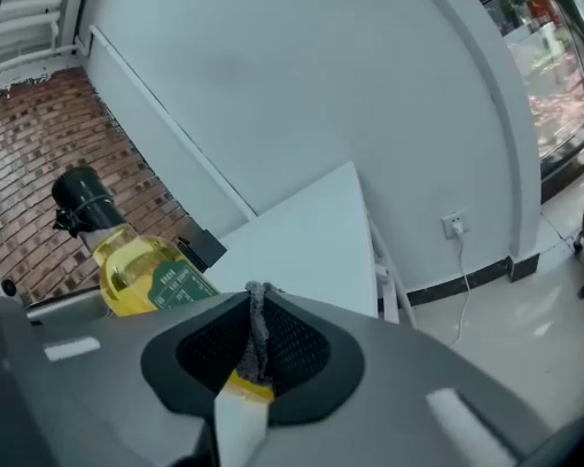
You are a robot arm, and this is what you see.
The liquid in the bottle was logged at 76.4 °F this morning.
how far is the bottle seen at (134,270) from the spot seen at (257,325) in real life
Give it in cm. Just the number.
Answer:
7.7
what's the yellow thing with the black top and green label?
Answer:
a bottle
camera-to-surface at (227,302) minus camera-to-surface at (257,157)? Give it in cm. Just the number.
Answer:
-42.7
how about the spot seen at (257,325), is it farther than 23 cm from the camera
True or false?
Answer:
false
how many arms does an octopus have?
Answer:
An octopus has eight arms.
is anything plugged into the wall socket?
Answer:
Yes, a white cable is plugged into it.
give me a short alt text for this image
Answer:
Gripper over a grey surface in a white-walled room
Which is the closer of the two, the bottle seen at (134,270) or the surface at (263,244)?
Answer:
bottle seen at (134,270)
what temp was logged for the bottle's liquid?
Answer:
76.4 °F
